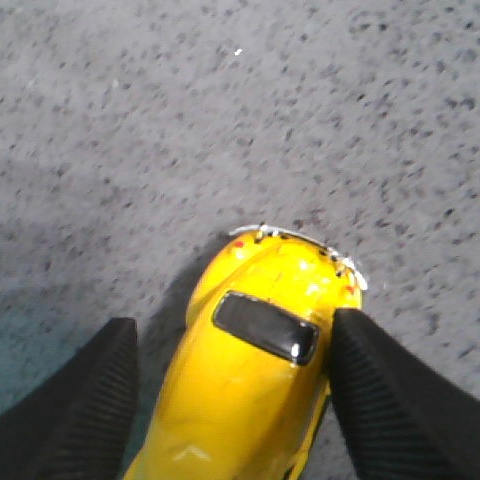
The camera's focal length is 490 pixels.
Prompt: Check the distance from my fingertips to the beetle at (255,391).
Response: 1.1cm.

